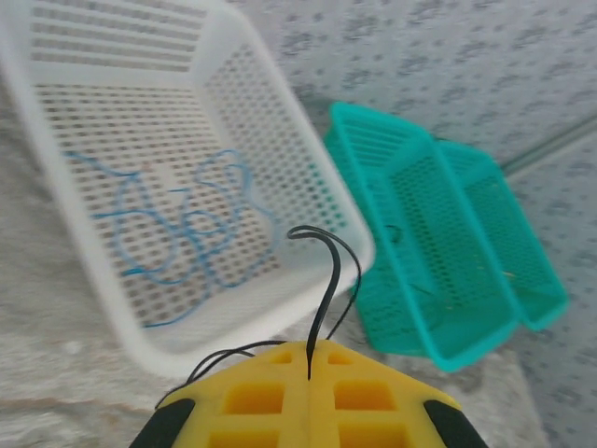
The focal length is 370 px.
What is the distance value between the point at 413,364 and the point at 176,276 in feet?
1.15

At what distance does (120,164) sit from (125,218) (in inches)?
2.35

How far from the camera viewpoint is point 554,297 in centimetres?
70.9

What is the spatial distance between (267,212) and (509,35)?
1.460 ft

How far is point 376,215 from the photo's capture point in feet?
1.37

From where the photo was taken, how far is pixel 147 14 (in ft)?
1.21

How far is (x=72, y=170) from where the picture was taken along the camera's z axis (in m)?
0.33

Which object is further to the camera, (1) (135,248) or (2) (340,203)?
(2) (340,203)

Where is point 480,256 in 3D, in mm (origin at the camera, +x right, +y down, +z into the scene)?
(278, 49, 570)

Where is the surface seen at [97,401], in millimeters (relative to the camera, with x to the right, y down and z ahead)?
(-154, 133, 271)

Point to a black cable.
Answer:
[336, 268]

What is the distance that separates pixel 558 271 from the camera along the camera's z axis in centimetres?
74.3

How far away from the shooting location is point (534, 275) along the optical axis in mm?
742

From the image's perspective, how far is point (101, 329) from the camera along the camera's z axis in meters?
0.29

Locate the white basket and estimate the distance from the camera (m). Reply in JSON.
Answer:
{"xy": [233, 322], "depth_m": 0.279}

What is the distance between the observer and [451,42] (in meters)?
0.53

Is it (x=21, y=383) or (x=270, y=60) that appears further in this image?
(x=270, y=60)

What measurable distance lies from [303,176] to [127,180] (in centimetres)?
18.3

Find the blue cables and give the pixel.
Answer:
(178,227)

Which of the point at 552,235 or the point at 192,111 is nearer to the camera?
the point at 192,111
